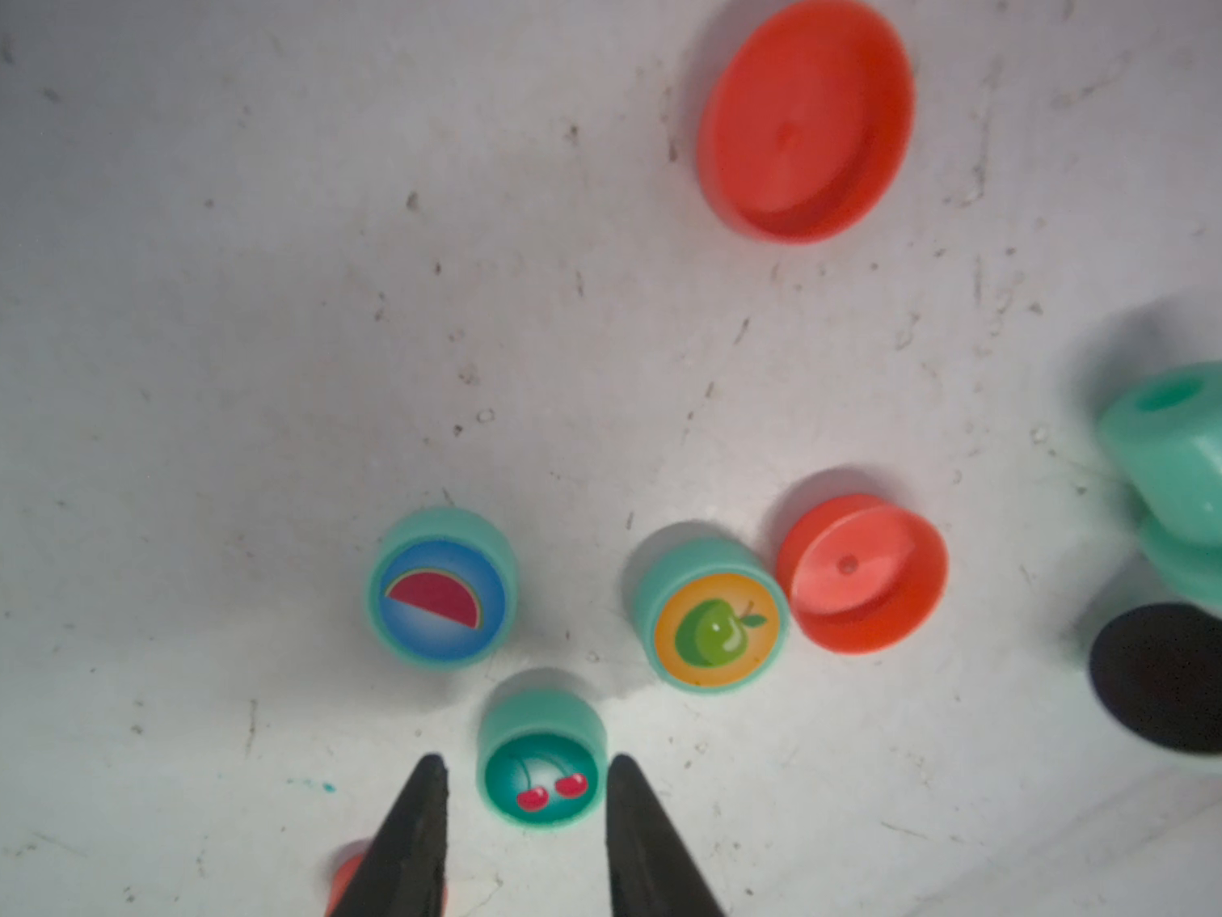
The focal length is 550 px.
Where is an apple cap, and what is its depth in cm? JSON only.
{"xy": [713, 622], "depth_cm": 9.6}
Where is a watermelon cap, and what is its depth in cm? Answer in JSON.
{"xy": [442, 596], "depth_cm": 9.2}
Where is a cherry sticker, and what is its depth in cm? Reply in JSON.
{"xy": [541, 777], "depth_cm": 10.5}
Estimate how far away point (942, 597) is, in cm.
10.3
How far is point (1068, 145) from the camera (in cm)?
7.9
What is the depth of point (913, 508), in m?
0.10
